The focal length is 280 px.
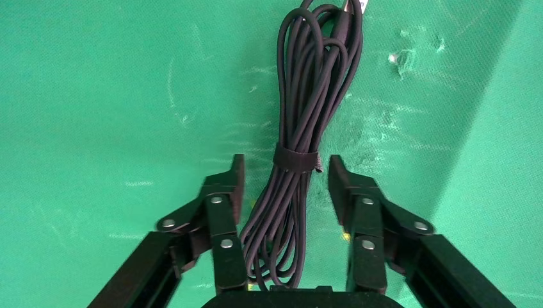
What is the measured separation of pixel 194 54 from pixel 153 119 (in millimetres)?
47

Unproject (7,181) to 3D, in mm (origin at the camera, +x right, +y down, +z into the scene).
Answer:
(-185, 17, 193)

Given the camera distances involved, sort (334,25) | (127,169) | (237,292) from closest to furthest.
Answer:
(237,292)
(334,25)
(127,169)

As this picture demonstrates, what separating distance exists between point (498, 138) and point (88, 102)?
9.80 inches

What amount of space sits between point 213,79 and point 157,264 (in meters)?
0.11

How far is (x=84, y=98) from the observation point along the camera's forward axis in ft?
0.57

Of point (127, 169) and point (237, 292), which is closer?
point (237, 292)

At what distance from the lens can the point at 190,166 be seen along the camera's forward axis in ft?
0.59

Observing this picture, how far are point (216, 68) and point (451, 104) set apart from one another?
0.14m

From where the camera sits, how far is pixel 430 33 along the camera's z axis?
14.9 cm

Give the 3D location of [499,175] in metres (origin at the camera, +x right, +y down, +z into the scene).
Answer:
(0.137, 0.011, 0.166)

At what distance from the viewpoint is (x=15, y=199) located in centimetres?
19.6

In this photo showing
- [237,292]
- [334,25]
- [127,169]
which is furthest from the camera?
[127,169]

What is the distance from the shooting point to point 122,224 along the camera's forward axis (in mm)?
195

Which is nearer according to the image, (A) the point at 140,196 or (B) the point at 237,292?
(B) the point at 237,292

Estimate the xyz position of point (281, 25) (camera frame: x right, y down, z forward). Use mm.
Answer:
(5, -66, 140)

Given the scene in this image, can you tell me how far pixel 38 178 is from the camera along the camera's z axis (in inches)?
7.50

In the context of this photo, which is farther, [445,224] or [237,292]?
[445,224]

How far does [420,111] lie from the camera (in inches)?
6.29

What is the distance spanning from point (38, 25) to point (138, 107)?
0.243ft

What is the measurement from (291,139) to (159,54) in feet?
0.31

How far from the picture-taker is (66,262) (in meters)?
0.21

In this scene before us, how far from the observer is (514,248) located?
17.8cm
